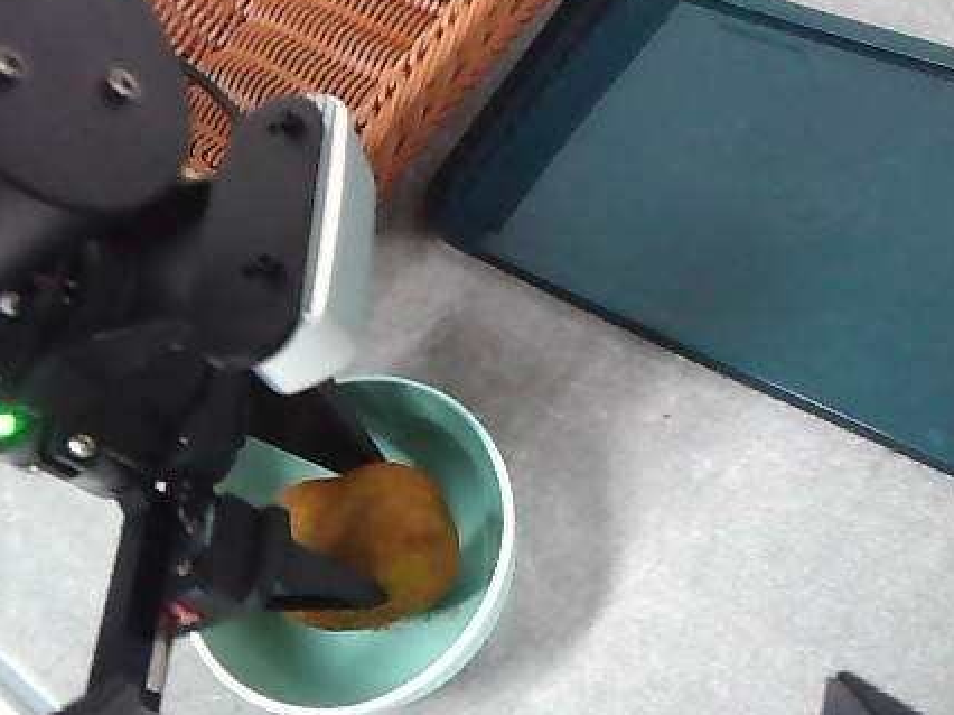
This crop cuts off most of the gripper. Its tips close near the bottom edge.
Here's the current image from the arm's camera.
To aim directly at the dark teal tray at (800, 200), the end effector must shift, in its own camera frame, up.
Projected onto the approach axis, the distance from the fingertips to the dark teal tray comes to 306 mm.
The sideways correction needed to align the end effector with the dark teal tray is 126 mm right.
